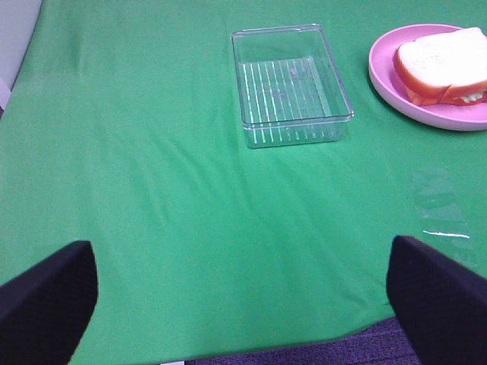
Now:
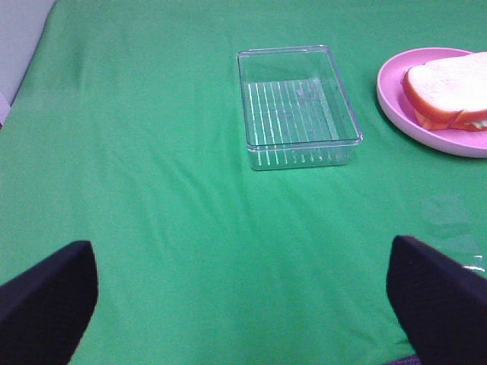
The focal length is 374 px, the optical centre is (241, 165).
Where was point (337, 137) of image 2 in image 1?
[330, 114]
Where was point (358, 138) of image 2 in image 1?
[350, 114]
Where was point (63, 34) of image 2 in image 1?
[59, 18]
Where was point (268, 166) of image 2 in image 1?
[264, 143]
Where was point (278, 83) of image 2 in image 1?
[272, 62]
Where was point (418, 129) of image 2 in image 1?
[408, 105]
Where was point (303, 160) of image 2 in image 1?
[298, 137]
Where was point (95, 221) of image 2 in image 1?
[99, 199]
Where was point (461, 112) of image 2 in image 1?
[449, 87]
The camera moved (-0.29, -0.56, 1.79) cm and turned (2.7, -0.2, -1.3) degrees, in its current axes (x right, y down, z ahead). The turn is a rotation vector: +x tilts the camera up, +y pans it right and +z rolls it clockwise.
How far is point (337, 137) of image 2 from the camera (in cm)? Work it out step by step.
In image 1: (330, 114)
Lens distortion: small
Corrected for the turn = (330, 114) rotated by (-2.7, 0.2, 1.3) degrees = (332, 134)
Disparity in x = 332 - 337 = -5 px, too small to triangulate
Depth: about 49.4 cm
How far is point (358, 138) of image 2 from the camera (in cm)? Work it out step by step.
In image 1: (350, 114)
Lens distortion: small
Corrected for the turn = (350, 114) rotated by (-2.7, 0.2, 1.3) degrees = (352, 134)
Disparity in x = 352 - 358 = -6 px, too small to triangulate
Depth: about 43.0 cm
